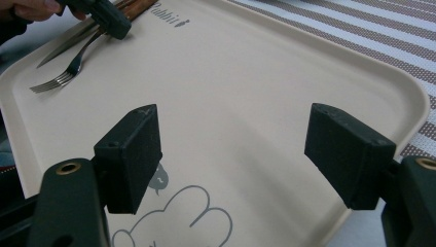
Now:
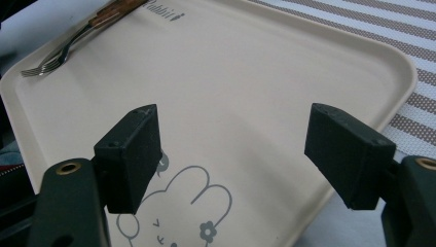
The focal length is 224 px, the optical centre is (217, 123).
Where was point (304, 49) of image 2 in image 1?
[312, 67]
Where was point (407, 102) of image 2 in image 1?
[419, 132]
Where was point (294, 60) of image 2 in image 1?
[301, 77]
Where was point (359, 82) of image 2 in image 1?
[368, 106]
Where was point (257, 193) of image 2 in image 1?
[259, 220]
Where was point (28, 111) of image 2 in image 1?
[24, 114]
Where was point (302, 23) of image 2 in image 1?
[311, 39]
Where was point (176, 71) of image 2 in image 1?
[179, 81]
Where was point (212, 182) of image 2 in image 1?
[212, 204]
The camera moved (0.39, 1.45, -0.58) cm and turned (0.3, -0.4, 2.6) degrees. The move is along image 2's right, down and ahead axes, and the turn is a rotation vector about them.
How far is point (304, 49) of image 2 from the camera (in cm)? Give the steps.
Same point in image 1: (312, 67)
Lens distortion: small
Without the rotation = (312, 67) rotated by (-0.3, 0.4, -2.6) degrees = (311, 64)
Parallax in y = 64 − 49 = 15 px
Pixels from centre = 64 − 123 = -59 px
Depth = (focal length × move down − pixels from centre × move ahead) / parallax = (224 × 1.45 − (-59) × (-0.58)) / 15 = (324.8 − 34.22) / 15 = 290.58 / 15 = 19.4 cm
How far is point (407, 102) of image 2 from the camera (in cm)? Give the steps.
Same point in image 1: (419, 132)
Lens distortion: small
Without the rotation = (419, 132) rotated by (-0.3, 0.4, -2.6) degrees = (422, 124)
Parallax in y = 124 − 102 = 22 px
Pixels from centre = 124 − 123 = 1 px
Depth = (focal length × move down − pixels from centre × move ahead) / parallax = (224 × 1.45 − 1 × (-0.58)) / 22 = (324.8 − (-0.58)) / 22 = 325.38 / 22 = 14.8 cm
